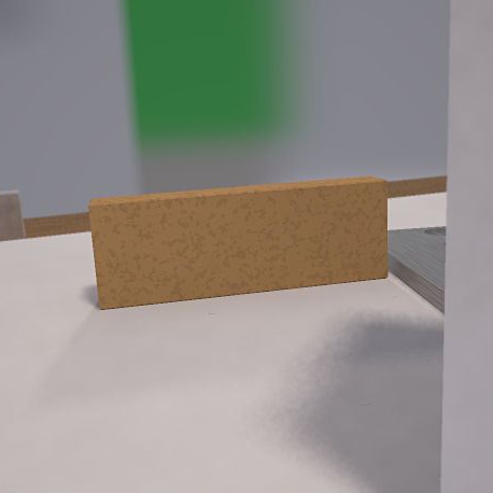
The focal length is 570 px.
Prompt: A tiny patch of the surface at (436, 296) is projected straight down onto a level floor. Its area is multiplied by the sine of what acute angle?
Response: Approx. 1°.

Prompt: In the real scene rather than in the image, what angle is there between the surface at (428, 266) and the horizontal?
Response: Approx. 0°.

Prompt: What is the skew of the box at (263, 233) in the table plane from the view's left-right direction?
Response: Approx. 12°.

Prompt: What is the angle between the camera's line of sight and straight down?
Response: Approx. 77°.

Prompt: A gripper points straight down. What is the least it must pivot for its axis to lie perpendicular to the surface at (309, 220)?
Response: Approx. 90°.

